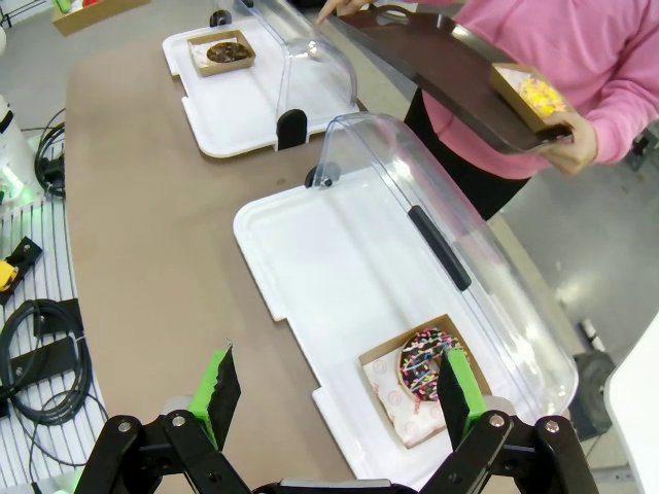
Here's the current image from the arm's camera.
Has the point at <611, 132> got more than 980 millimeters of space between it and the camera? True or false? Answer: false
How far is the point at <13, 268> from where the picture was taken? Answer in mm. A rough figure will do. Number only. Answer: 547
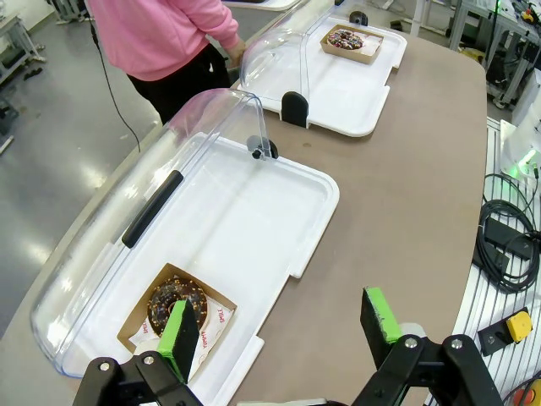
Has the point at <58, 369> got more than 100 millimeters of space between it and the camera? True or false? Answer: true
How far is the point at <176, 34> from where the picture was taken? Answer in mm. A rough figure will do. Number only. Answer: 679
